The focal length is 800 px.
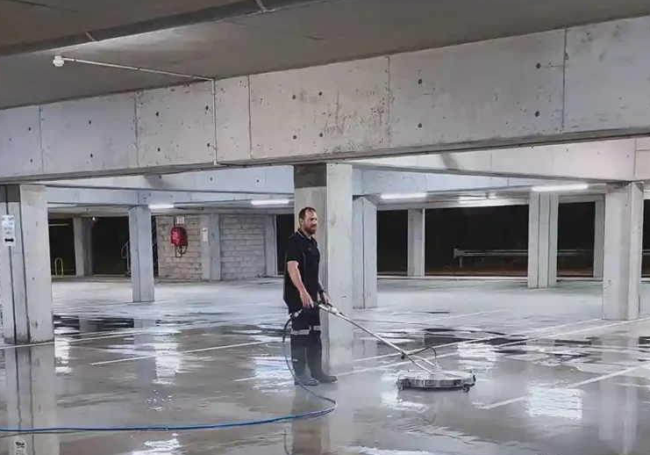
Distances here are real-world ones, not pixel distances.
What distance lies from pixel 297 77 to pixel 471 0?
254cm

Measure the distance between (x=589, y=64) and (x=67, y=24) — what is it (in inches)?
148

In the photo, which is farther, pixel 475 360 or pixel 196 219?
pixel 196 219

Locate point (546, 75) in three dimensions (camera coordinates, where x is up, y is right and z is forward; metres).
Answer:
(1.16, 1.69, 6.18)

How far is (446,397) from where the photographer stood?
23.5 ft

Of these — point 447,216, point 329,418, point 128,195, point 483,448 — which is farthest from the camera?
point 447,216

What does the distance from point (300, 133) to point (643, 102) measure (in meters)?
3.08

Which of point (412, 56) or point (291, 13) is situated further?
point (412, 56)

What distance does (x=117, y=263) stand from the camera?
34.7 m

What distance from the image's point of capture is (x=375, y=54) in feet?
22.8

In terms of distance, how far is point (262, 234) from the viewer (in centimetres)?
2872

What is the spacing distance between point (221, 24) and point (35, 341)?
719 centimetres

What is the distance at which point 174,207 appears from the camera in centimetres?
2225

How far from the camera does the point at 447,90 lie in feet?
21.8

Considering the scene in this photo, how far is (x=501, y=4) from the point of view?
5.43 m

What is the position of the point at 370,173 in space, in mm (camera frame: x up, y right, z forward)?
(1034, 875, 15414)

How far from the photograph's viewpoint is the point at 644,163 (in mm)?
12886

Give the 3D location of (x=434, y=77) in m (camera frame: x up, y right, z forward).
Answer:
(1.25, 0.91, 6.72)

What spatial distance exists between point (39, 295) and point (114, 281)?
1612 centimetres

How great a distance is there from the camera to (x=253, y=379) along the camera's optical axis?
8.13m

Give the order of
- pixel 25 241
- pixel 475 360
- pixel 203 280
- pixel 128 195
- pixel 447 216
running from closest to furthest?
pixel 475 360 < pixel 25 241 < pixel 128 195 < pixel 203 280 < pixel 447 216

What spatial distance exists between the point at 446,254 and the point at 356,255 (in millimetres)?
18427

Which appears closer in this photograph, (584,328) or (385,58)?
(385,58)
